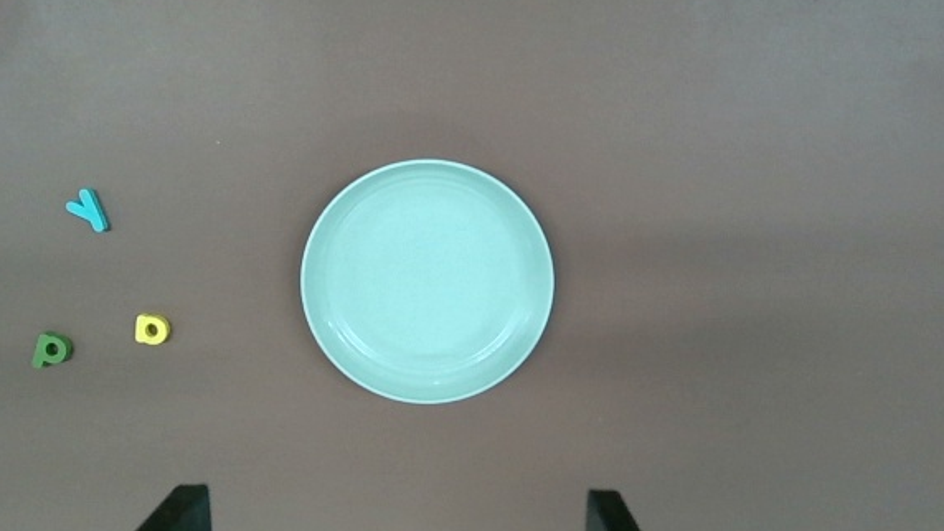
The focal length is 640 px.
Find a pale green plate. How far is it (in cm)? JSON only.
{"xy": [428, 282], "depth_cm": 52.4}
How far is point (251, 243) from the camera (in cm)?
51.8
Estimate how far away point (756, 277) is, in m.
0.533
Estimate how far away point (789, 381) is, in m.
0.555
